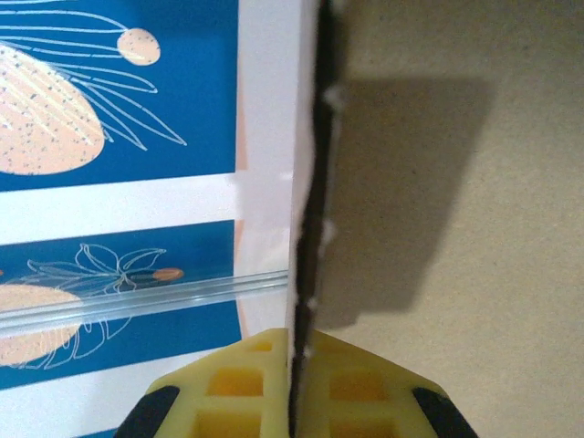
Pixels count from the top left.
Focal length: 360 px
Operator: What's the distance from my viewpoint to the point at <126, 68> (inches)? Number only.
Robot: 13.1
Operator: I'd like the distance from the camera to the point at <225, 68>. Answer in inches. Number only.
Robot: 14.0
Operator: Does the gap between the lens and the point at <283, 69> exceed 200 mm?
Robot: yes
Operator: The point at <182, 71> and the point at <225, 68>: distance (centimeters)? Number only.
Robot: 4.2
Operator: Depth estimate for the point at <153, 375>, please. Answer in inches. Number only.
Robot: 28.1
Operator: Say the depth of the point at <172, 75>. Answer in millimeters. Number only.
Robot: 349
